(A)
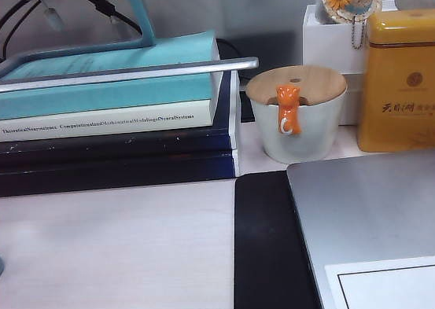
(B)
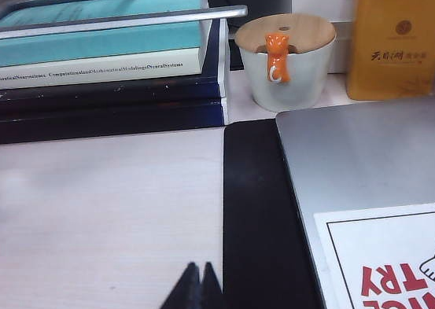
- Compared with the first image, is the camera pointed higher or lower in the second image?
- Lower
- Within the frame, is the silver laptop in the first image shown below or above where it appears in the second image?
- Below
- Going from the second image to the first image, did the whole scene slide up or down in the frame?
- Down
